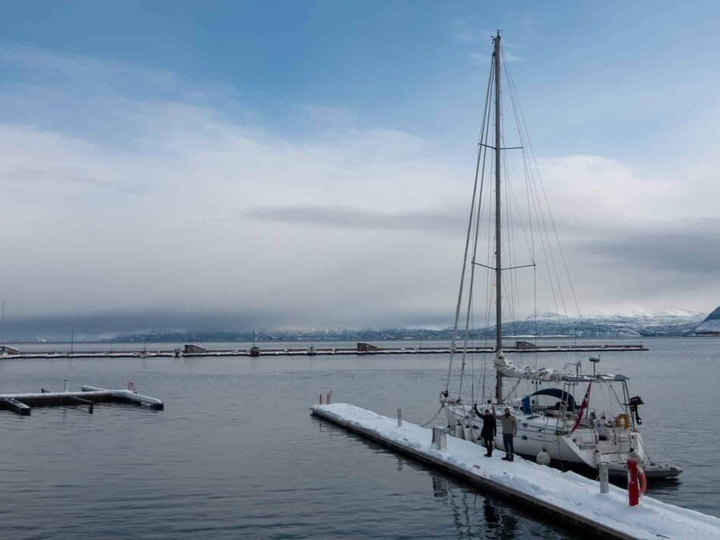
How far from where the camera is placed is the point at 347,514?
21887 mm

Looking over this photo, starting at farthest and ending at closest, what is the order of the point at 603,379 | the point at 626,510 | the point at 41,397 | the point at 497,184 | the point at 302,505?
1. the point at 41,397
2. the point at 497,184
3. the point at 603,379
4. the point at 302,505
5. the point at 626,510

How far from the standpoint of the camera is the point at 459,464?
26.9 meters

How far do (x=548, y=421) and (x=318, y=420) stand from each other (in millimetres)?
19904

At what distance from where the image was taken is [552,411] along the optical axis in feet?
105

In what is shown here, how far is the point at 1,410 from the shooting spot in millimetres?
50203

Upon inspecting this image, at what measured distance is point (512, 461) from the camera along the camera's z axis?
26.6 metres

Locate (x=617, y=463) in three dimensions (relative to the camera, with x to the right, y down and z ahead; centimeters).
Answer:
(1000, 752, 2681)

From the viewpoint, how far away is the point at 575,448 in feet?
89.1

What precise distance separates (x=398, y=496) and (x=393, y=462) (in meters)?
6.26

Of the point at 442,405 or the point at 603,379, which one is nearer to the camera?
the point at 603,379

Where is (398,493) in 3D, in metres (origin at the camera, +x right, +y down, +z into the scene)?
(1.38, 8.09, 24.86)

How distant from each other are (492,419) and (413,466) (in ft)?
15.0

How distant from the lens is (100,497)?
2355 centimetres

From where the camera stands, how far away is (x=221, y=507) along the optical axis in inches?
885

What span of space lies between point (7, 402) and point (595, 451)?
4357cm

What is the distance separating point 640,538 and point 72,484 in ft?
64.1

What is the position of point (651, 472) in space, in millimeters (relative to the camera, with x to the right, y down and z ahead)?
(11392, 7900, 27020)

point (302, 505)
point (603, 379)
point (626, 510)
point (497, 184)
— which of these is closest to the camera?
point (626, 510)

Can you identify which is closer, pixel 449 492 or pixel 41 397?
pixel 449 492

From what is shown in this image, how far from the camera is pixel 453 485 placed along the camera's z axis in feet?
85.2

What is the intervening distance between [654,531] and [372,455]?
54.8 ft
